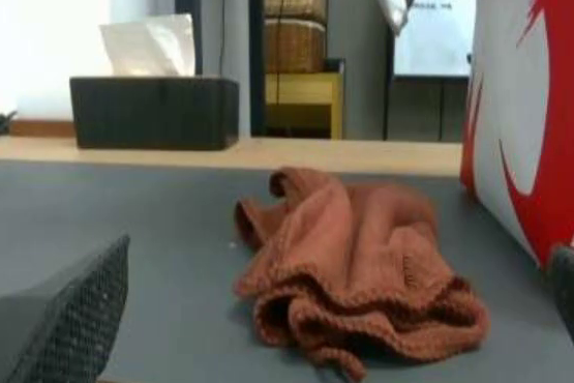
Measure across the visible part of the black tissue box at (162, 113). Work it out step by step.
Physical span ≈ 23.9 cm
Opposite edges: (72, 113), (237, 113)
Apparent span = 237 − 72 = 165 px
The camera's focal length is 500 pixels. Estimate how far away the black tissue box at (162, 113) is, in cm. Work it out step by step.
Depth = focal length × physical span / apparent span = 500 × 23.9 / 165 = 72.4 cm
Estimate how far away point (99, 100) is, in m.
0.73
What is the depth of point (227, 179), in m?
0.54
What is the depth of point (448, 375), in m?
0.20
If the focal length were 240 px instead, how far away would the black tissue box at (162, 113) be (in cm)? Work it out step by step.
Depth = focal length × physical span / apparent span = 240 × 23.9 / 165 = 34.8 cm
